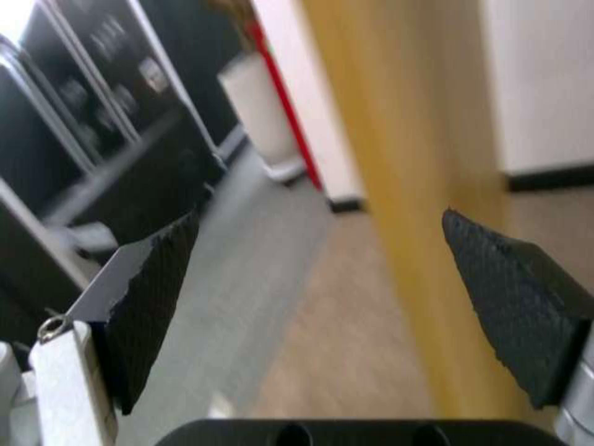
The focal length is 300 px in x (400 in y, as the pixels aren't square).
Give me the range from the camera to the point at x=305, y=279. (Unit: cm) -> 110.1 cm
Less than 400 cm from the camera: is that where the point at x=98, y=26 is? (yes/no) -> yes
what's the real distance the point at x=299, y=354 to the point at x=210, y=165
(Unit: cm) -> 132.4 cm
